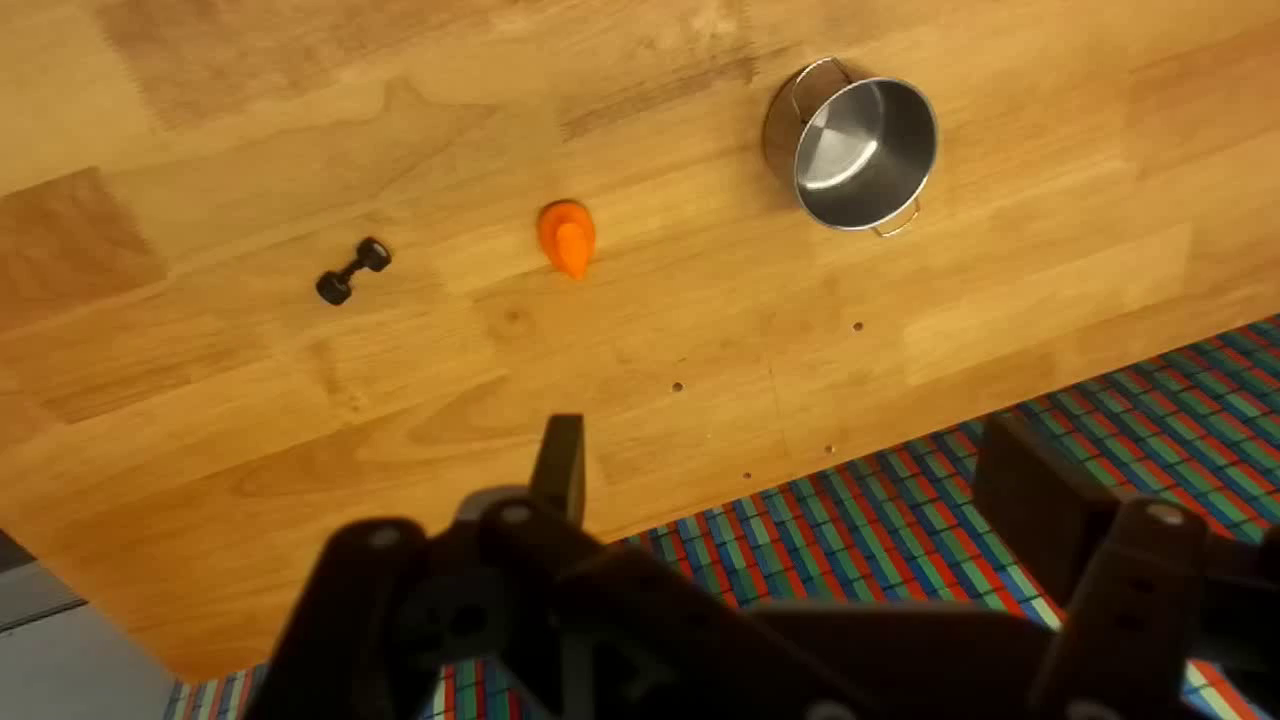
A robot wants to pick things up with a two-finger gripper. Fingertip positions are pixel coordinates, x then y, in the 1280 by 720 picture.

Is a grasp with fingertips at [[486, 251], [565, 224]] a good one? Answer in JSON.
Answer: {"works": false, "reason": "finger_hits_object"}

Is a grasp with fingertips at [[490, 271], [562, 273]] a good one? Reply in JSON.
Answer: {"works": false, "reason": "finger_hits_object"}

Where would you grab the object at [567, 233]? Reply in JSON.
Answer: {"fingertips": [[527, 245], [607, 224]]}

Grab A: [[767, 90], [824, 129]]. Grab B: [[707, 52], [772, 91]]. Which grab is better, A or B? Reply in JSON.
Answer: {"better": "A", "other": "misses"}

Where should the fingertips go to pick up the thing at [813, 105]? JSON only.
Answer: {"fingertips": [[756, 97], [823, 141]]}

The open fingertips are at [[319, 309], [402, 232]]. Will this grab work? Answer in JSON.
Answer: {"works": true}

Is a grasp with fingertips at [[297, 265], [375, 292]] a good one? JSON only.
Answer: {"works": true}

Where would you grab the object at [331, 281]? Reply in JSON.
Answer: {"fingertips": [[314, 299], [394, 233]]}

